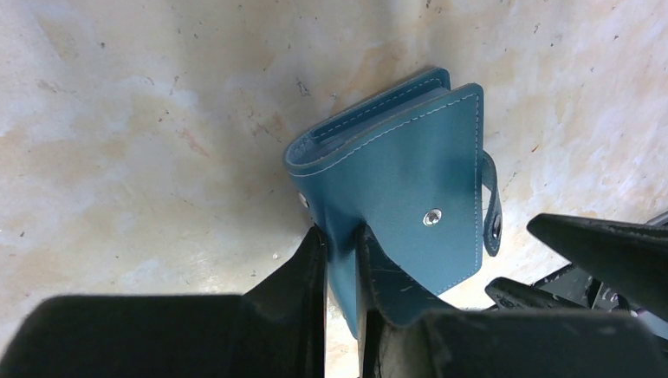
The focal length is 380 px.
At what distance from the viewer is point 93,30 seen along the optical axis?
0.304 ft

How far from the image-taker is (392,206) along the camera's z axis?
0.144 m

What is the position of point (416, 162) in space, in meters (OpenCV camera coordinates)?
(0.030, -0.010, 0.138)

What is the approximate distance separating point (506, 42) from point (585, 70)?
0.064 meters

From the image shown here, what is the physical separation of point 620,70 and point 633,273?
13.2cm

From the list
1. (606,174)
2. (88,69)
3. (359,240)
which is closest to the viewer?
(88,69)

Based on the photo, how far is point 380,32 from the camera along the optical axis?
127mm

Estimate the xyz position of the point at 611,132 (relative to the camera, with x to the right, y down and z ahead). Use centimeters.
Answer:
(17.0, -3.5, 22.4)

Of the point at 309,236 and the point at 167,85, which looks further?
the point at 309,236

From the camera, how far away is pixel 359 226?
13.7 cm

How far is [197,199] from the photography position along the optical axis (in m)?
0.126

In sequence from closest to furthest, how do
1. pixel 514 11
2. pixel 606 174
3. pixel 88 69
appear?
pixel 88 69
pixel 514 11
pixel 606 174

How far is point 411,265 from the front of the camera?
16.7cm

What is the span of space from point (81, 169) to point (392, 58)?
0.343 ft

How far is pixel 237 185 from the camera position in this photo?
5.11 inches

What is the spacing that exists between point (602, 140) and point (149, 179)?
0.248 meters

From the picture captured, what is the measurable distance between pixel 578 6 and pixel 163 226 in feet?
0.636

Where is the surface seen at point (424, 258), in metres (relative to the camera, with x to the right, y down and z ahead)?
(0.041, 0.031, 0.168)

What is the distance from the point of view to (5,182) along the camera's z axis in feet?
0.326

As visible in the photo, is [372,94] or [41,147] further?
[372,94]

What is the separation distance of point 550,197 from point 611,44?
0.294 ft

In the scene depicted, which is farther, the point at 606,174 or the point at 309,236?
the point at 606,174

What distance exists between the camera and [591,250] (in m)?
0.130
